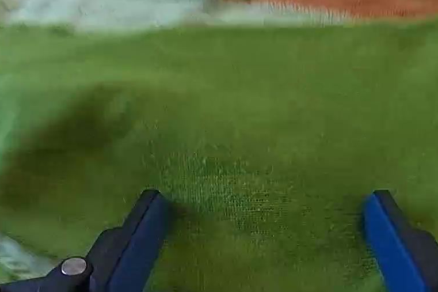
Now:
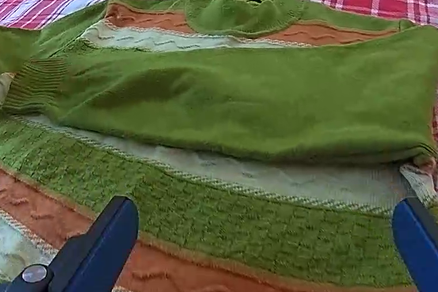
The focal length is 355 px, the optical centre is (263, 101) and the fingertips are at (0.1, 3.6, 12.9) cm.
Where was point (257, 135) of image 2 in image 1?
[276, 254]
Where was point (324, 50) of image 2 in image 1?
[374, 31]
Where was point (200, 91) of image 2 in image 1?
[158, 142]
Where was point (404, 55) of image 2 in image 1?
out of view
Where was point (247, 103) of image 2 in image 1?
[248, 170]
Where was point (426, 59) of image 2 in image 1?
out of view
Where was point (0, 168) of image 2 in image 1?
out of view
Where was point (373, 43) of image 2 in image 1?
out of view
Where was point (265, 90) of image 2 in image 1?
[279, 133]
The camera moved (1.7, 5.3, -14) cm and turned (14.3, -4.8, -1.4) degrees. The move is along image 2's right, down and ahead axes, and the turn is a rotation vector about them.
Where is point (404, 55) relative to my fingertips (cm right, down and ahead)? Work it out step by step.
Same point in image 1: out of view, so can't triangulate
Depth: about 26.9 cm
Right of the camera: about 11.4 cm
Down from the camera: about -3.7 cm
From the fingertips = (right, down, depth) - fingertips = (11.4, -3.7, 26.9) - (0.1, 3.6, 12.9) = (11.3, -7.3, 14.0) cm
Would the fingertips close on that exact spot? no
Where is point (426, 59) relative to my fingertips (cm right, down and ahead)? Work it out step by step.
Same point in image 1: out of view, so can't triangulate
Depth: about 25.8 cm
Right of the camera: about 12.9 cm
Down from the camera: about -3.3 cm
From the fingertips = (right, down, depth) - fingertips = (12.9, -3.3, 25.8) - (0.1, 3.6, 12.9) = (12.8, -6.9, 12.9) cm
Would the fingertips close on that exact spot? no
